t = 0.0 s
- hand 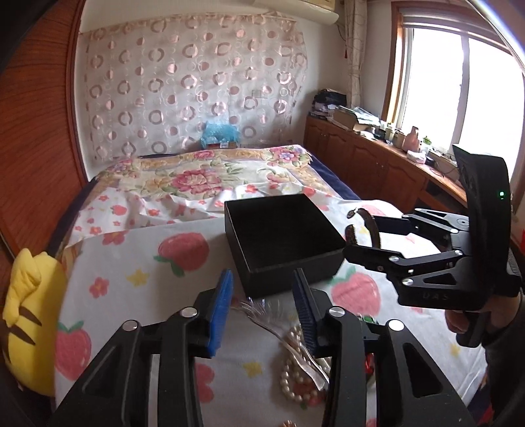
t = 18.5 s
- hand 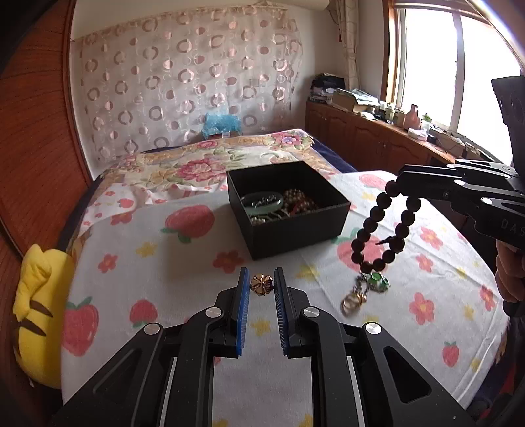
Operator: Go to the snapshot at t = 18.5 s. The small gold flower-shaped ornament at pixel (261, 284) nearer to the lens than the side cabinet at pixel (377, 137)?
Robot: yes
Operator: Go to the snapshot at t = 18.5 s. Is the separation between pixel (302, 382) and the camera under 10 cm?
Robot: no
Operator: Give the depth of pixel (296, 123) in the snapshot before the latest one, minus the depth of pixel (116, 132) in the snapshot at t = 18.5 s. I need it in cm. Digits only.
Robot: 59.1
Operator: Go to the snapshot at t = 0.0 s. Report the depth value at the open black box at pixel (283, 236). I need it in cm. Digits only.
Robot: 29.7
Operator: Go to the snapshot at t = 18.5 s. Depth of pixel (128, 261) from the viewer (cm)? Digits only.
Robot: 22.4
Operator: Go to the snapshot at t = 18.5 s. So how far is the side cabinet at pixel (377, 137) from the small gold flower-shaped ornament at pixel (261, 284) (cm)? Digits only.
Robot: 161.9
